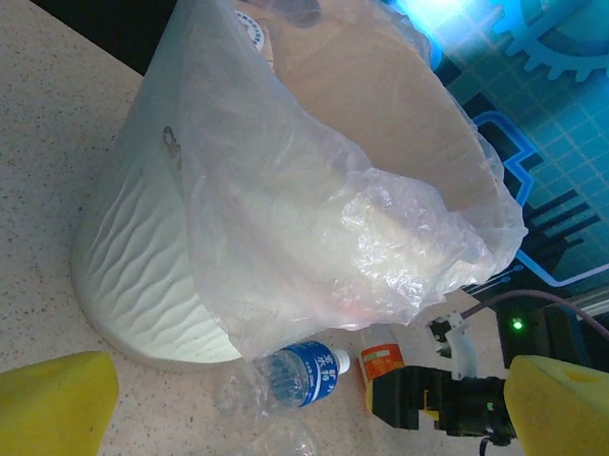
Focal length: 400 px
From where the picture was taken, the loose liner at (386, 249) is about 138 millimeters away.
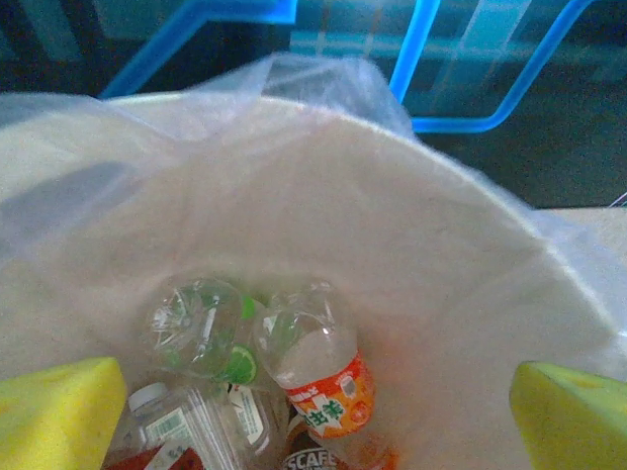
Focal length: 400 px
From where the picture was taken, point (336, 254) is about 227 millimeters away.
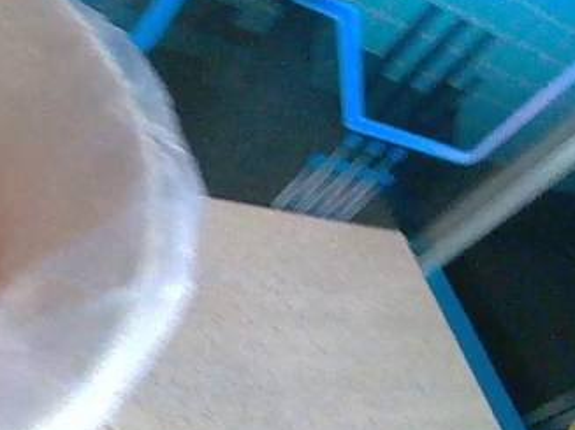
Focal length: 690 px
From where the picture was taken, the bin at (27, 78) is about 286 millimeters away.
